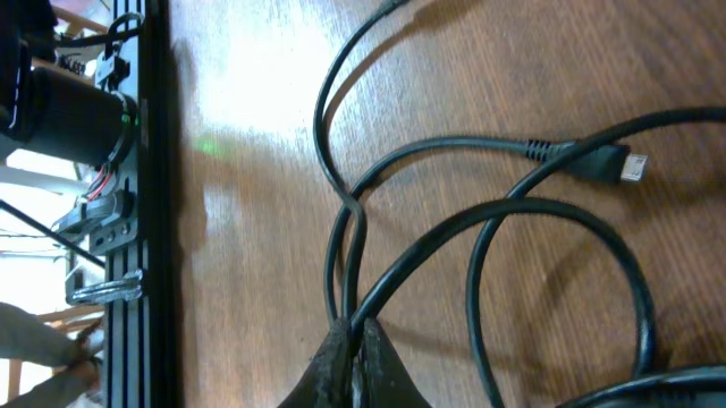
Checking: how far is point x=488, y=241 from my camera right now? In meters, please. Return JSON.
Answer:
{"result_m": 0.160}
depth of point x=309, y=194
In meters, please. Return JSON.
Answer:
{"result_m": 0.233}
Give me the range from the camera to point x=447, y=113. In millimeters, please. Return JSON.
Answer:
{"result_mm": 196}
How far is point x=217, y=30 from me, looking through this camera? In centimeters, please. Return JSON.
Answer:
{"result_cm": 31.4}
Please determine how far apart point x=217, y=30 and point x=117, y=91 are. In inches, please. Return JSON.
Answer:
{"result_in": 3.8}
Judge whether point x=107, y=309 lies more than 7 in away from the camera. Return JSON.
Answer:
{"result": true}
